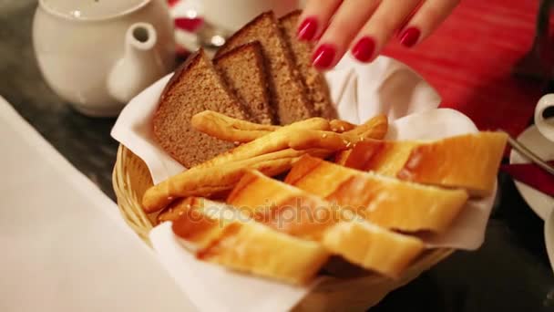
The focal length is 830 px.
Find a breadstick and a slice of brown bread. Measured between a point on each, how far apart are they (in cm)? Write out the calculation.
Breadstick: pixel (219, 178), depth ≈ 48.7 cm
Slice of brown bread: pixel (189, 103), depth ≈ 57.4 cm
Difference across the image ≈ 5.6 cm
Depth difference = 57.4 - 48.7 = 8.7 cm
Distance = sqrt(difference across the image^2 + depth difference^2) = sqrt(5.6^2 + 8.7^2) = 10.3 cm
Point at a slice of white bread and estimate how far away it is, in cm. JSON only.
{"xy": [323, 223], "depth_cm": 43.1}
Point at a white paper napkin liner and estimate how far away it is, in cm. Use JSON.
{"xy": [343, 92], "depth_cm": 58.6}
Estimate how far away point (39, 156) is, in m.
0.62
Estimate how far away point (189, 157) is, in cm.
56.7
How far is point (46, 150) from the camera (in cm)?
62.8
